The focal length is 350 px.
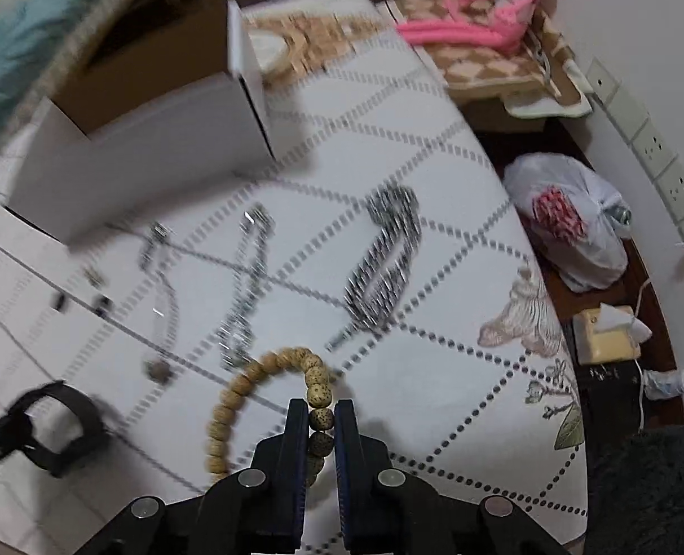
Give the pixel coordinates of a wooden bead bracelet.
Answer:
(261, 372)

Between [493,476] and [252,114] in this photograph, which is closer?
[493,476]

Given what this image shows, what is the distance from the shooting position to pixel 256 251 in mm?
185

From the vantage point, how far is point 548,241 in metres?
0.535

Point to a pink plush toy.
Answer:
(486, 6)

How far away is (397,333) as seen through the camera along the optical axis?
0.160 m

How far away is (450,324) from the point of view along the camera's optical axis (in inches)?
6.26

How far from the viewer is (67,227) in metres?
0.196

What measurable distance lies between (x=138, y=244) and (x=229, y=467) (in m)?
0.149

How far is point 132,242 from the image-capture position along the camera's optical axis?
199 millimetres

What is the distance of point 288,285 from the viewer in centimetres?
17.5

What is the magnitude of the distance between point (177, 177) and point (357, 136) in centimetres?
11.6

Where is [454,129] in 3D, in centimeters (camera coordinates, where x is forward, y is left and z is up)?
(20.6, -7.4, 9.8)

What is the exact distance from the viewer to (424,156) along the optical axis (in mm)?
199

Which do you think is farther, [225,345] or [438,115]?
[438,115]

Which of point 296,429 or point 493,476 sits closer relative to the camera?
point 296,429

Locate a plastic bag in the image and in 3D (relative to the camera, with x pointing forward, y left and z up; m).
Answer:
[571, 220], at (0.470, -0.371, 0.103)

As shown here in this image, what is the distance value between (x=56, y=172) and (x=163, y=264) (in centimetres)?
9.4

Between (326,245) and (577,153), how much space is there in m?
0.795

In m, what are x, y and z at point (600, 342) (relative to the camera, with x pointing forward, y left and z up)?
(0.479, -0.456, -0.095)
